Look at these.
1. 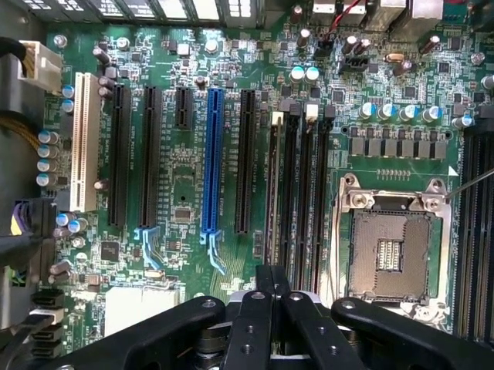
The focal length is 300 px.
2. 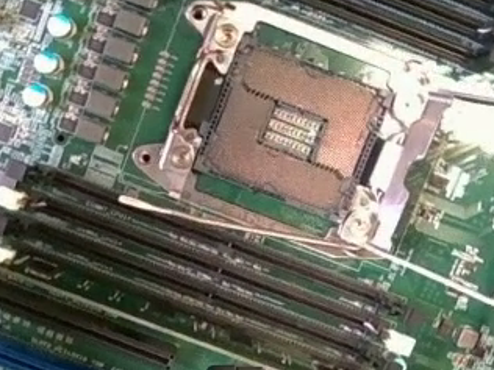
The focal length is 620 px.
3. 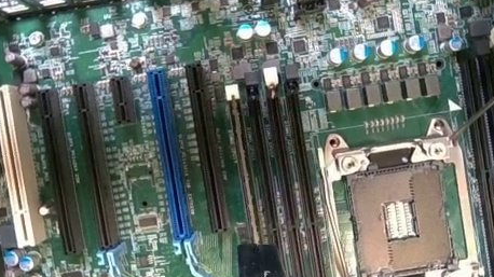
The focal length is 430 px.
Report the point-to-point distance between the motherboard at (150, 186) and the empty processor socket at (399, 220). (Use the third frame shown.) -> The direct distance between the motherboard at (150, 186) and the empty processor socket at (399, 220) works out to 5.4 in.
